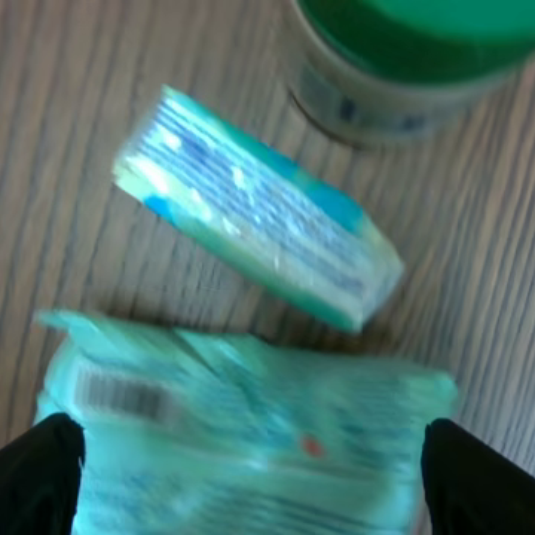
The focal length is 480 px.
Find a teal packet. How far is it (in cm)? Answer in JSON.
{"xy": [292, 232], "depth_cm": 12.1}
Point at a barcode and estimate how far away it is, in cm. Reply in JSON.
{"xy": [127, 396], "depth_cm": 14.8}
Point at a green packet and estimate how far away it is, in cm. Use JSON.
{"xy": [256, 437], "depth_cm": 14.9}
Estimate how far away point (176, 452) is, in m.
0.15
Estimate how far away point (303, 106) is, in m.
0.16
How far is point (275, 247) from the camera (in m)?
0.12
